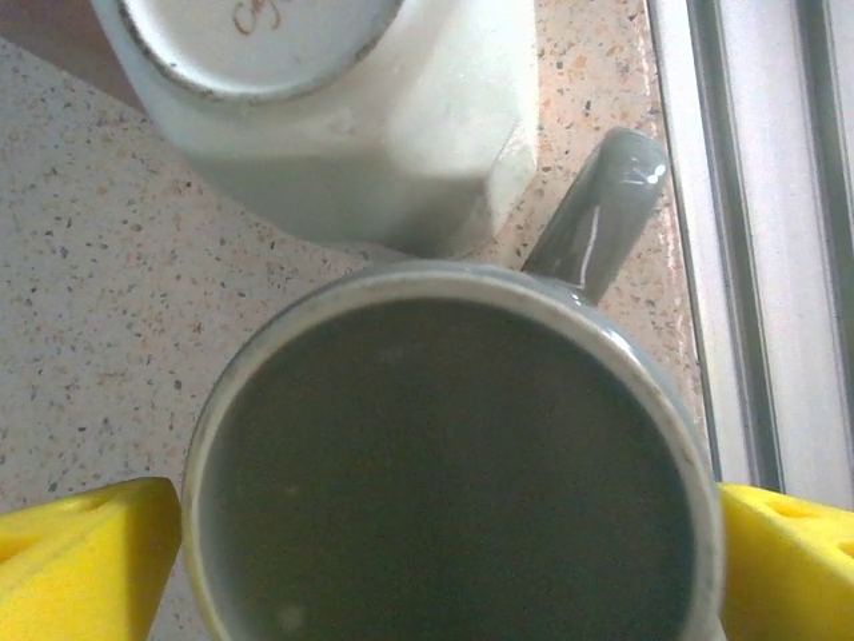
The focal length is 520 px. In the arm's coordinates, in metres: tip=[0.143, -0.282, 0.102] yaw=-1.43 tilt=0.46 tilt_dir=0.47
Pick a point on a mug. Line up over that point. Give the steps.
Mug: pixel (441, 453)
Going straight down, the gripper lands at: (434, 510)
Gap right in the image ~ 0.004 m
Gap up in the image ~ 0.016 m
Image right, in the arm's axes = (cos(yaw), sin(yaw)) = (cos(-1.43), sin(-1.43)) = (0.140, -0.990)
Image up, in the arm's axes = (-sin(yaw), cos(yaw)) = (0.990, 0.140)
Move = gap right * image right + gap up * image up = 0.004 * (0.140, -0.990) + 0.016 * (0.990, 0.140) = (0.016, -0.002) m
New position = tip + move = (0.143, -0.282) + (0.016, -0.002) = (0.159, -0.284) m
Length of the move = sqrt(0.016**2 + (-0.002)**2) = 0.016 m
Lined up before the move (within 0.02 m)? 0.016 < 0.02, so yes
